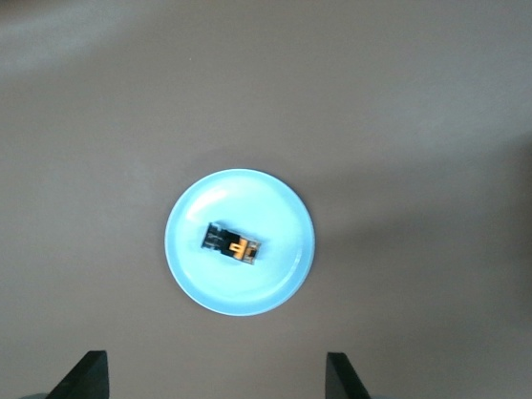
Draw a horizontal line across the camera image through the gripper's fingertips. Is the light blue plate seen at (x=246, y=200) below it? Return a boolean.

False

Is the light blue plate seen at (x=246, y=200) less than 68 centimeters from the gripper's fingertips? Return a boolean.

True

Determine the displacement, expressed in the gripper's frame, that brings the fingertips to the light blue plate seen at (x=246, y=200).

Right by 1.9 centimeters, then up by 7.6 centimeters, then forward by 31.1 centimeters

